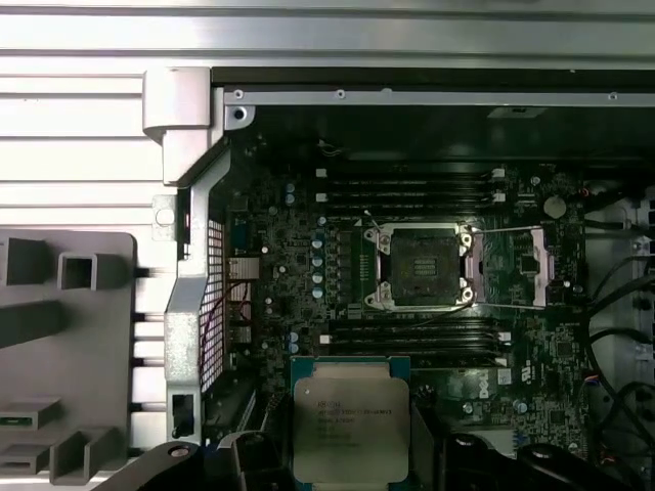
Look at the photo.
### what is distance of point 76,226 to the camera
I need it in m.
0.361 m

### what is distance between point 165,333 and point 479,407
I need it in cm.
27.5 cm

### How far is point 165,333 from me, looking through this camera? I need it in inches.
7.5 in

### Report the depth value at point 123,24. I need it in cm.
36.5 cm

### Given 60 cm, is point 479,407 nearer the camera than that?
Yes

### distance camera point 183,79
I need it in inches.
7.7 in

